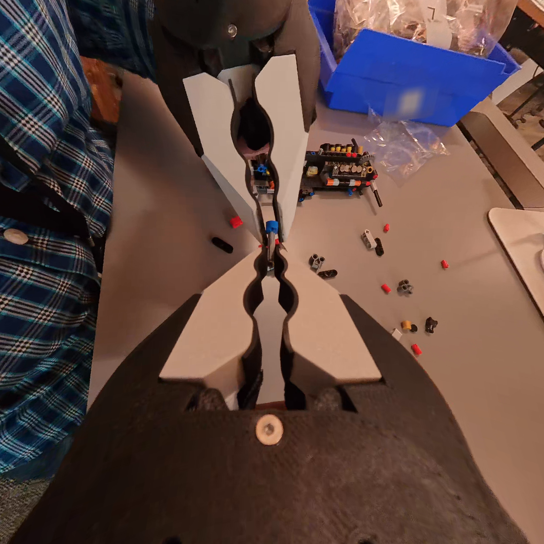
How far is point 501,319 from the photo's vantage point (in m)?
0.272

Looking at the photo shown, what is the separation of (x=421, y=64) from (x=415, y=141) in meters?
0.098

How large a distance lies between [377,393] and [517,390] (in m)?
0.302

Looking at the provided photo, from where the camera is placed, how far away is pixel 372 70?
1.070 ft

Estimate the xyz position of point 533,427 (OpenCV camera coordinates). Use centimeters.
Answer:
(25.7, 15.3, 22.4)

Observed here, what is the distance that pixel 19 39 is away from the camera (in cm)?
11.9

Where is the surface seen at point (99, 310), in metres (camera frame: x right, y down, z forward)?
(-0.141, 0.031, 0.186)

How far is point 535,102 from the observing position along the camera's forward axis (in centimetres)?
257.3

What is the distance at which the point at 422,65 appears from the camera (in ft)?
1.070

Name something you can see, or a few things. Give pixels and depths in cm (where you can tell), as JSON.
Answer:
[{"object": "table", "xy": [441, 382]}, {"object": "thin grey axle", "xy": [270, 249]}, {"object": "partly built black model", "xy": [338, 173], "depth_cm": 27.8}, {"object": "blue bin", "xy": [412, 88]}, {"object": "clear bag", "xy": [403, 147]}]

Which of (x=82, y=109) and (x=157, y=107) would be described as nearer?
(x=82, y=109)

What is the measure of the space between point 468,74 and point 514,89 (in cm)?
255.5

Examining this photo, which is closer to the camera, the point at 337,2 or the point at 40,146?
the point at 40,146

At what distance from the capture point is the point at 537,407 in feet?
0.769

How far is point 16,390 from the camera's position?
17.4 cm

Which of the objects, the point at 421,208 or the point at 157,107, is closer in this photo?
the point at 157,107

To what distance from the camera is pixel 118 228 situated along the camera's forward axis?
0.713 feet

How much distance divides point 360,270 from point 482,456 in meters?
0.195
